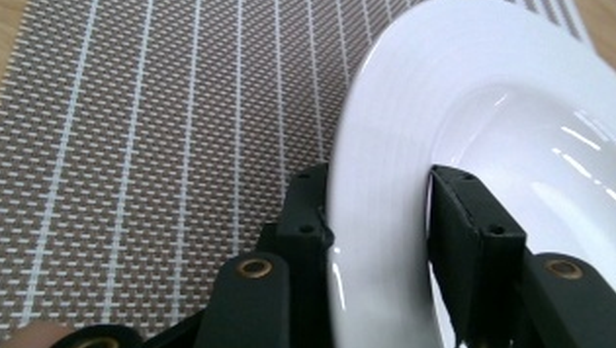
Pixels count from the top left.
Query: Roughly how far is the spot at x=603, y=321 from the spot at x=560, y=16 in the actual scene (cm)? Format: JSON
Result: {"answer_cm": 28.1}
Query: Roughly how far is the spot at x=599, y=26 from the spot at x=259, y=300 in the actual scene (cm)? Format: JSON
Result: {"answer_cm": 35.5}
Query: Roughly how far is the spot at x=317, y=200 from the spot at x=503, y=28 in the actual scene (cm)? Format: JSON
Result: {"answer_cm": 9.6}
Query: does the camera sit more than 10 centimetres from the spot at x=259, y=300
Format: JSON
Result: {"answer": false}
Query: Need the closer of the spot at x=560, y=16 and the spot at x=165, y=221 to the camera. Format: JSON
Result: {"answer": "spot at x=165, y=221"}
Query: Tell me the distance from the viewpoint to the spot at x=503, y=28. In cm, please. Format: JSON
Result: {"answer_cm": 13.4}
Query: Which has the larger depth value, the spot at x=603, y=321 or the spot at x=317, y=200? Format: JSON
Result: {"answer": "spot at x=317, y=200"}
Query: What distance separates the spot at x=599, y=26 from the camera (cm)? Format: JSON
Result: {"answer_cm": 30.2}
